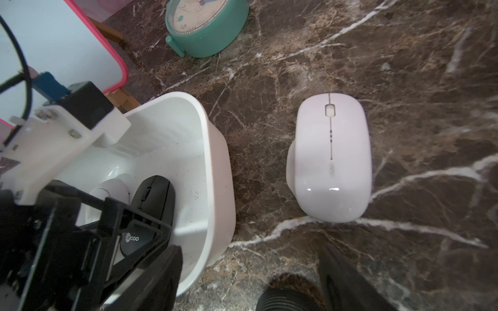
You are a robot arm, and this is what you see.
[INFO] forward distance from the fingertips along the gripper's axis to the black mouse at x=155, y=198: 10.2 cm
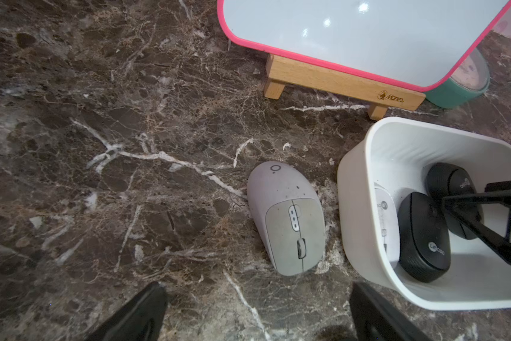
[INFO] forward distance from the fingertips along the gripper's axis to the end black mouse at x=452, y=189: 15.2 cm
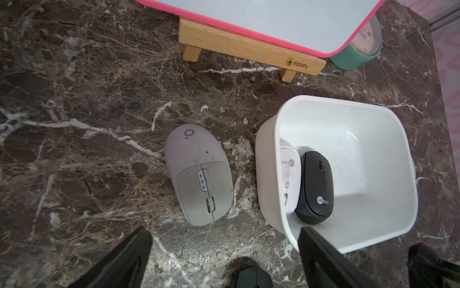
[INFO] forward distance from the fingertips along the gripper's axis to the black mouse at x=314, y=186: 10.6 cm
